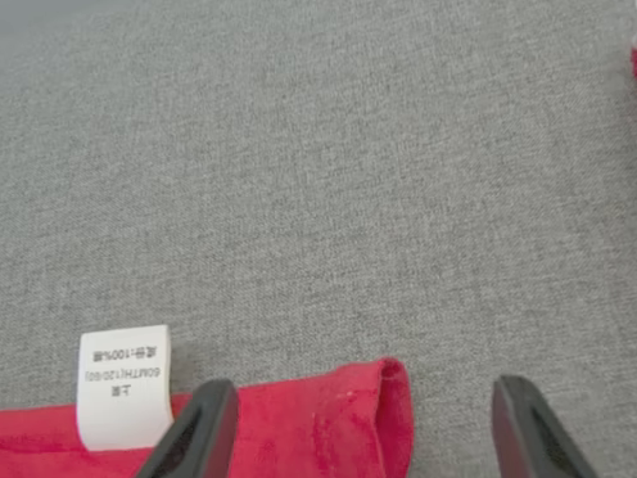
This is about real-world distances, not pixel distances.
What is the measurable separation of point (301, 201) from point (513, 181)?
0.064 m

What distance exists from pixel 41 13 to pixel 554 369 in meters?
0.592

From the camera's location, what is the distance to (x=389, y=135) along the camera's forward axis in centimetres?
20.5

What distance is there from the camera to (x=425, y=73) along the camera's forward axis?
217mm

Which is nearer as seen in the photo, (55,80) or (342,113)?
(342,113)

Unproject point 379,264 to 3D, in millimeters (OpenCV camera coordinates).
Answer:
(17, 7, 179)

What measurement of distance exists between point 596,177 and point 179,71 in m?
0.164

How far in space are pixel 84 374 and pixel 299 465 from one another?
2.38 inches

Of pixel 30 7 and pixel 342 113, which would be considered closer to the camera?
pixel 342 113

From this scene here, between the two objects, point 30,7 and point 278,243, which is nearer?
point 278,243

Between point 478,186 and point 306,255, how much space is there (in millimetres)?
54

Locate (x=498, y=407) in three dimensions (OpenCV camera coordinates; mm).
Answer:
(29, 27, 99)

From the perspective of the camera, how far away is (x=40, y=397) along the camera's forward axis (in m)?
0.186

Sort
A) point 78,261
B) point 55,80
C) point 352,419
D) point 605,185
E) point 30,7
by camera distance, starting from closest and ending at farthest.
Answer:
1. point 352,419
2. point 605,185
3. point 78,261
4. point 55,80
5. point 30,7

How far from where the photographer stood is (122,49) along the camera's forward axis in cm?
28.5

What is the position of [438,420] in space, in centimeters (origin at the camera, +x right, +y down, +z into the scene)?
(2.9, 4.4, 15.0)

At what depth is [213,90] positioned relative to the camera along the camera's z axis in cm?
24.4

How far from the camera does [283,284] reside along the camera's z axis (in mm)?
184

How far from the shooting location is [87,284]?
0.205m

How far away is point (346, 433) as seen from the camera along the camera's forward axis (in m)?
0.142

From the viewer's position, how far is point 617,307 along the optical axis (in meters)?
0.153

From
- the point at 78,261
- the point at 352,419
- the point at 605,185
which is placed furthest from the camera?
the point at 78,261

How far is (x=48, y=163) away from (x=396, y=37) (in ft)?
0.453
